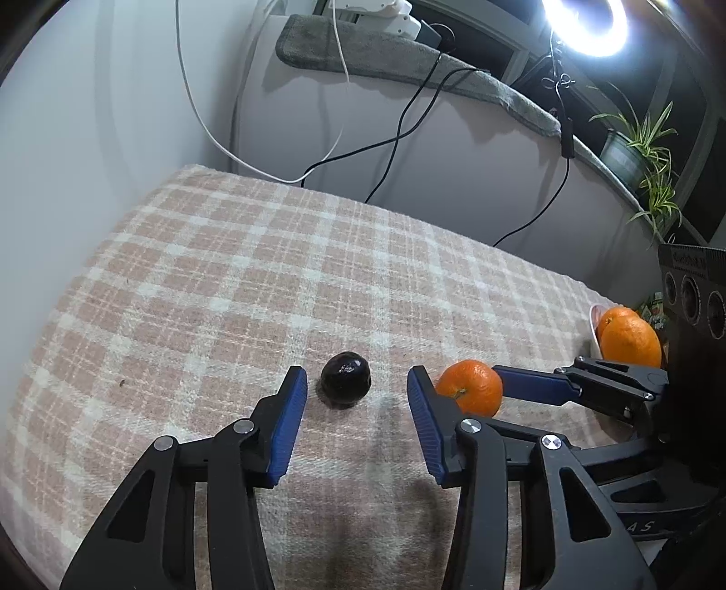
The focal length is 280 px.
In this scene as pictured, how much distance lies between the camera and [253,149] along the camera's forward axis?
0.366 m

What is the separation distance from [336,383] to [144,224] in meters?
0.188

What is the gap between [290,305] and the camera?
0.162 meters

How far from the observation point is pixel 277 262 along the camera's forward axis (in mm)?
180

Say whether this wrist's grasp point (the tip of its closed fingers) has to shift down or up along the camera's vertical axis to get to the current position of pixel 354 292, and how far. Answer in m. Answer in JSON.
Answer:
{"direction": "up", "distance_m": 0.041}

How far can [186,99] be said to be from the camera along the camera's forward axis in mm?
189

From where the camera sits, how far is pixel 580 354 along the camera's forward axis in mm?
223

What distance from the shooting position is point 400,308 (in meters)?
0.186

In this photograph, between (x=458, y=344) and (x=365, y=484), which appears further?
(x=458, y=344)

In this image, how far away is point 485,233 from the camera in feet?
1.527

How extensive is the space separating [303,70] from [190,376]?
385 mm

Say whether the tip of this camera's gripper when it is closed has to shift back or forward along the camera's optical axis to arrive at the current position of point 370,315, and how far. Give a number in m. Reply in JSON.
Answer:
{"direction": "forward", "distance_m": 0.044}

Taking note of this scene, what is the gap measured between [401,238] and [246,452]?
21.3 centimetres

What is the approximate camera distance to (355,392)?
0.414 feet

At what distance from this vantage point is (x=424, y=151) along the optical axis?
0.367m

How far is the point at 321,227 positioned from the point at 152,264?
0.134 metres

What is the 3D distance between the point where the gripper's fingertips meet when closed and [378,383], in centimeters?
2.1

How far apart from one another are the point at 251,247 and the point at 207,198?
7.8cm

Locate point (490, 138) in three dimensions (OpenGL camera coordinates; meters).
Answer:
(0.202, 0.248, -0.334)

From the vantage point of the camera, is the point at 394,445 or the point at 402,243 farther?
the point at 402,243

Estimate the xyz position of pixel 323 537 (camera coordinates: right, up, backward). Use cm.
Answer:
(-1.4, -9.8, -8.4)

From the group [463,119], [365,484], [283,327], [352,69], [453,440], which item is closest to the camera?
[453,440]

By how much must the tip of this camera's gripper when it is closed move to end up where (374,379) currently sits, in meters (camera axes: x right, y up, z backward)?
(0.010, -0.007, -0.016)

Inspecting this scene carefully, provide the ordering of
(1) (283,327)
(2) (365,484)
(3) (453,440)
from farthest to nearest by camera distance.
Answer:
(1) (283,327)
(2) (365,484)
(3) (453,440)

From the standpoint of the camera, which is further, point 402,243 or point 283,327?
point 402,243

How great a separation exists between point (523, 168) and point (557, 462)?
460 millimetres

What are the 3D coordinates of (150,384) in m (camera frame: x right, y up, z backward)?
(-0.101, -0.040, -0.104)
